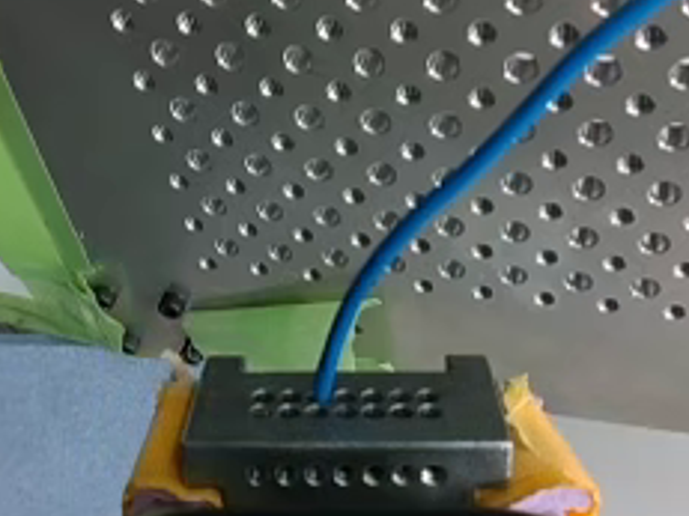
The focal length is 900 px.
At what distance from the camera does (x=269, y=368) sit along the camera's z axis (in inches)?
14.27

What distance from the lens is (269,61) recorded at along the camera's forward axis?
0.842 feet

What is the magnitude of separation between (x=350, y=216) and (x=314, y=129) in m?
0.036

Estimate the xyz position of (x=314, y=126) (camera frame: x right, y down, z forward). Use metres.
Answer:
(-0.009, -0.039, 0.271)

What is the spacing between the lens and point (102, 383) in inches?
16.38

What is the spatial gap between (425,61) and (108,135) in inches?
4.41

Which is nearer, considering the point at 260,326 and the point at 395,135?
the point at 395,135

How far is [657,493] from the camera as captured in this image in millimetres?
391

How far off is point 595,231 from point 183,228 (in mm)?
142

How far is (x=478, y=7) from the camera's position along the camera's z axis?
0.751ft

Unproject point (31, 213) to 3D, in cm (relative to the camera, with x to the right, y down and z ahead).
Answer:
(-11.8, -1.7, 33.8)

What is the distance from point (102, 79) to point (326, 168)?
74mm

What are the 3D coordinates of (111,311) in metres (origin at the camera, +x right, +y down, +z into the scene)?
(-0.097, 0.022, 0.373)

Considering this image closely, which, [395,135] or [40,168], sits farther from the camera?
[40,168]

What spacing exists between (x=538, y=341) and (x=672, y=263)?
6.1cm

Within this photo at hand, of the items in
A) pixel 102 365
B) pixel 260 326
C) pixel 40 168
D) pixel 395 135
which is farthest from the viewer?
pixel 102 365

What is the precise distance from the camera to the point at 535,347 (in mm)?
325

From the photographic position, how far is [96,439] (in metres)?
0.444

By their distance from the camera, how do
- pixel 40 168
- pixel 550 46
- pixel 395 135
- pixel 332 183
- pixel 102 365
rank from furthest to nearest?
pixel 102 365 > pixel 40 168 > pixel 332 183 > pixel 395 135 > pixel 550 46

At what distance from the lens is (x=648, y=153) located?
0.821 feet

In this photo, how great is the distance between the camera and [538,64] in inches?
9.34

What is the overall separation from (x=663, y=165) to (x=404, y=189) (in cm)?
7.6

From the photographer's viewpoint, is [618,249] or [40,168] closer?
[618,249]
